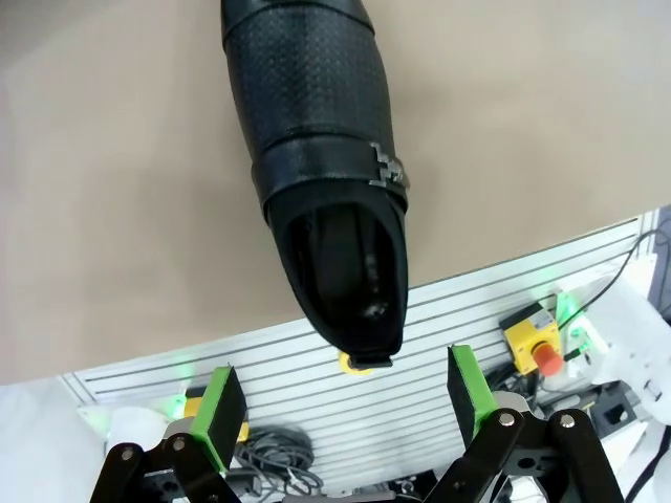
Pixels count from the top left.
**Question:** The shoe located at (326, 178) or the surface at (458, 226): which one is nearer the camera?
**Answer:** the shoe located at (326, 178)

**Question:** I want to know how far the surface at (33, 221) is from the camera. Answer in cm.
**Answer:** 23.8 centimetres

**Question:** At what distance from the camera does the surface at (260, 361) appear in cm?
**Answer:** 51.7 centimetres

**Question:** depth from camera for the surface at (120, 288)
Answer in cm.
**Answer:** 27.8 centimetres

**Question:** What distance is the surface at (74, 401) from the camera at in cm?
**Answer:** 52.8 centimetres

